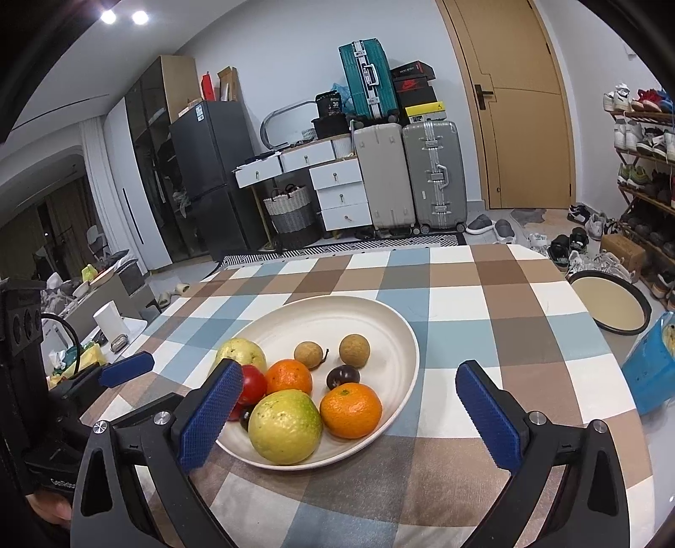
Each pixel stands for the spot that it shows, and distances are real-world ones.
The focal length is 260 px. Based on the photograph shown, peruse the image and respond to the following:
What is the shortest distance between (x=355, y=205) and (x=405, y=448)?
1.698 meters

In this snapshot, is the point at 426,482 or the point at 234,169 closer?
the point at 426,482

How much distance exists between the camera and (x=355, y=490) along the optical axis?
13.1cm

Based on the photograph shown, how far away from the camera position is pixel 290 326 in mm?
289

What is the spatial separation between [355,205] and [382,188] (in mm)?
225

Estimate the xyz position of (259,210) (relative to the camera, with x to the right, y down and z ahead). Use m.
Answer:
(-0.770, -0.696, 2.044)

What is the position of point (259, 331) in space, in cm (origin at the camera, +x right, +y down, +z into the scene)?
(-10.2, 4.4, 27.8)

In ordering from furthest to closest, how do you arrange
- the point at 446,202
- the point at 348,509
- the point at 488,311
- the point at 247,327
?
the point at 446,202 → the point at 247,327 → the point at 488,311 → the point at 348,509

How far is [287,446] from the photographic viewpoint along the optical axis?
0.428ft

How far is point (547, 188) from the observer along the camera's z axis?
5.207 feet

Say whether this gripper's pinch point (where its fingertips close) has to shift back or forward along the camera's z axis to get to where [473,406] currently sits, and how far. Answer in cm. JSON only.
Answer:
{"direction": "back", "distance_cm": 4.1}

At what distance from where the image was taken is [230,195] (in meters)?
1.832

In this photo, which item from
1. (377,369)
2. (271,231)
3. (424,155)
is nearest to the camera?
(377,369)

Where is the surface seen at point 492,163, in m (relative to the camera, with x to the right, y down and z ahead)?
(1.147, -1.027, 1.658)

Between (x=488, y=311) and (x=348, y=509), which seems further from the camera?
(x=488, y=311)

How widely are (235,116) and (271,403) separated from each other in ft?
8.106

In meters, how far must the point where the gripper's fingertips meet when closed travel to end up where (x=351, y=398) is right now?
0.042

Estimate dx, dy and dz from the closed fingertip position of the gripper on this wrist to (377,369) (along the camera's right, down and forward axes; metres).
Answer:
(0.023, 0.030, 0.086)

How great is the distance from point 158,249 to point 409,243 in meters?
2.870

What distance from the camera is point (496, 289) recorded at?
27.3 centimetres

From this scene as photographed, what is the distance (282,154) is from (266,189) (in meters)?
0.536

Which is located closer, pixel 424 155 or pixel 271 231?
pixel 424 155

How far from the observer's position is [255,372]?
178 millimetres

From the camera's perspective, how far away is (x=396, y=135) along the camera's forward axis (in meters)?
1.359

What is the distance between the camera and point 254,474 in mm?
149

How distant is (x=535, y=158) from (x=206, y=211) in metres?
2.860

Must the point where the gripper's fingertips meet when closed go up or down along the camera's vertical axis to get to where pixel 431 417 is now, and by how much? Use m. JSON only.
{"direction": "down", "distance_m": 0.055}
